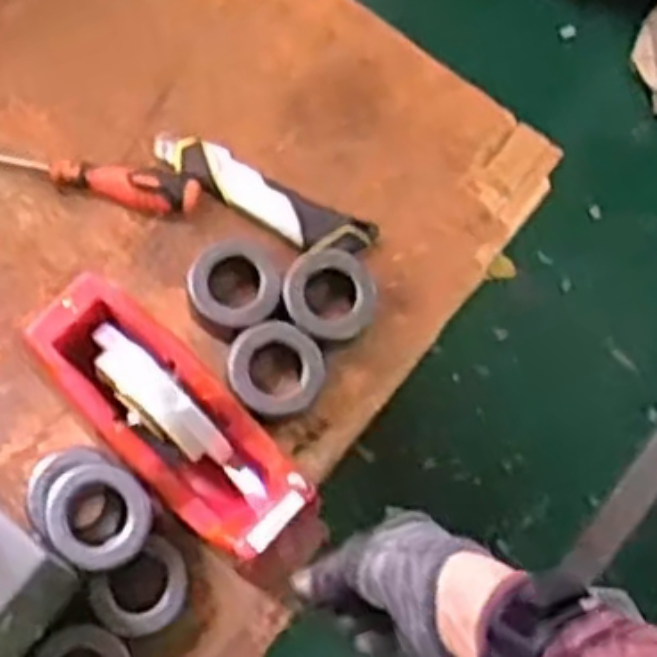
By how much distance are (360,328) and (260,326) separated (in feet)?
0.227

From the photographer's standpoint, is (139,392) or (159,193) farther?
(159,193)

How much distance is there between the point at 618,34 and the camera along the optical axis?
1521 mm

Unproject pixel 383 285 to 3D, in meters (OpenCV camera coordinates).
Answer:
(0.037, -0.030, 0.780)

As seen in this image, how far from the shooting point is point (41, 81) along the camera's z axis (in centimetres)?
78.3

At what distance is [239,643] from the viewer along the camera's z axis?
71.2 cm

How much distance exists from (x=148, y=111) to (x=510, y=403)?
30.61 inches

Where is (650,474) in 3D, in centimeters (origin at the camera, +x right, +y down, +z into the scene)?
(33.3, 14.9, 123.3)

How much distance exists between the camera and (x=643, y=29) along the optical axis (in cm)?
150.8

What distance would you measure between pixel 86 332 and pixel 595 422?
0.928 metres

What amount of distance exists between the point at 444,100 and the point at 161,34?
21.1 cm

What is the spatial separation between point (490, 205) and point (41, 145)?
319 mm

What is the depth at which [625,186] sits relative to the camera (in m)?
1.511

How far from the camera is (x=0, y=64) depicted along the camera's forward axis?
30.72 inches

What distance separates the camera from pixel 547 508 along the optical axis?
1405 millimetres

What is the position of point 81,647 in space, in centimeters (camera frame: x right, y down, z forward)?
(-14.5, 18.5, 66.3)

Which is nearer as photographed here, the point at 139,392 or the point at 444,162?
the point at 139,392

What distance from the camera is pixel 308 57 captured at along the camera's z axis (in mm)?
808

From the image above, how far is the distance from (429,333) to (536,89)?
889 mm

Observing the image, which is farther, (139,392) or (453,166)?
(453,166)

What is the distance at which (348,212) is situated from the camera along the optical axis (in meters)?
0.787
